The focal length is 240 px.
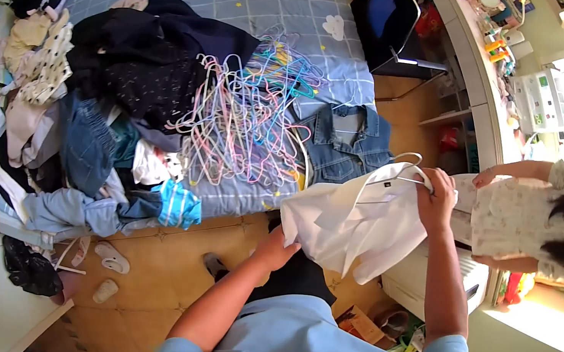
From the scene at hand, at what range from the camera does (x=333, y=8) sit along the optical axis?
0.927m

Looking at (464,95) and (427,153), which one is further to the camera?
(427,153)

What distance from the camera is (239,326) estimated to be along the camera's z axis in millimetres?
372

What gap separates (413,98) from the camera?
1.542 metres

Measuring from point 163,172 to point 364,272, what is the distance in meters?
0.864

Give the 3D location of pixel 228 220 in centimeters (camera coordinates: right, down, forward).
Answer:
(-29.7, 24.9, 127.7)

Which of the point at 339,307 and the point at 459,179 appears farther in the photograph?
the point at 339,307

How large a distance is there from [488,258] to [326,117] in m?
1.013

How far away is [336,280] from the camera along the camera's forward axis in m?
1.408

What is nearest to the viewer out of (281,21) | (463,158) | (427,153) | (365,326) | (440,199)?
(440,199)

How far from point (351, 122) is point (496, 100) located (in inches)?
34.38

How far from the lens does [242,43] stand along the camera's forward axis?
826mm

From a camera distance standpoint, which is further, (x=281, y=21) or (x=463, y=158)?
(x=463, y=158)

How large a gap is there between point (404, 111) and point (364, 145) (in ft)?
3.155

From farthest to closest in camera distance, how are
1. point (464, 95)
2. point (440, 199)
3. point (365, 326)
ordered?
1. point (464, 95)
2. point (365, 326)
3. point (440, 199)

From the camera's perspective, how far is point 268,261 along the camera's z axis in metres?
0.474

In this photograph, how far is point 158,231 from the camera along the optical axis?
4.096 ft

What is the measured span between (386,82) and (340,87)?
31.54 inches

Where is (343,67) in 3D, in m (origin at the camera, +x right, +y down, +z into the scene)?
(0.261, -0.469, 0.916)

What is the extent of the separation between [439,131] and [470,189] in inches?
36.99

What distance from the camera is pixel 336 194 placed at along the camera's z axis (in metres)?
0.403

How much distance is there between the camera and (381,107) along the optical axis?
1.599 metres

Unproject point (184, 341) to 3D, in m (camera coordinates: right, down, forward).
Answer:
(-0.150, 0.247, 0.267)
